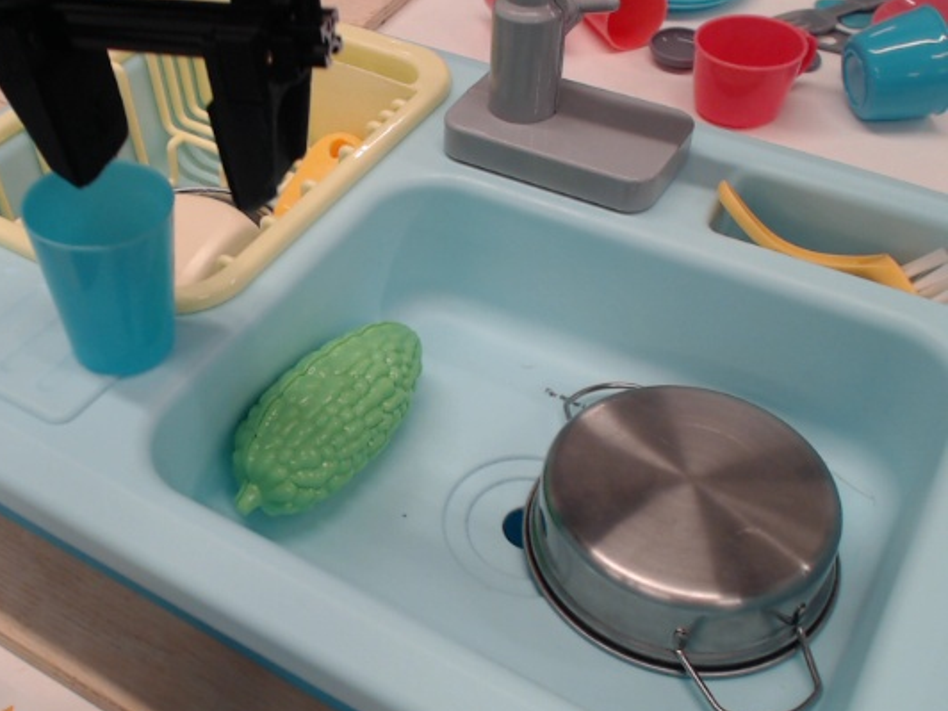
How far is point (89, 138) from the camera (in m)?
0.290
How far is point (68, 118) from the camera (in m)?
0.281
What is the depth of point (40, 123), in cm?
27.7
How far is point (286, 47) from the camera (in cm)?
24.3
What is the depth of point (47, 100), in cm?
27.2
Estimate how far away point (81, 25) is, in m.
0.260
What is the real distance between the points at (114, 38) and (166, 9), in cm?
1.6
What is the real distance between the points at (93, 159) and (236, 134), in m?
0.059
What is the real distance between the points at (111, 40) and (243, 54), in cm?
4.3
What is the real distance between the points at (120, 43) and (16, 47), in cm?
2.5
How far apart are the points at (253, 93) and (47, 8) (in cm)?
6.1
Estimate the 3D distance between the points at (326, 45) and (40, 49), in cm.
7.5
